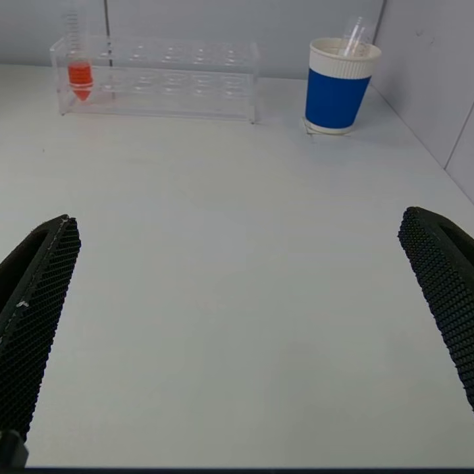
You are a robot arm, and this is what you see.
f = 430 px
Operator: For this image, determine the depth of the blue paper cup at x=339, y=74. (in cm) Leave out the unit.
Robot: 45.3
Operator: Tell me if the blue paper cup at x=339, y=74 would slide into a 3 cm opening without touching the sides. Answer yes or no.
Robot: no
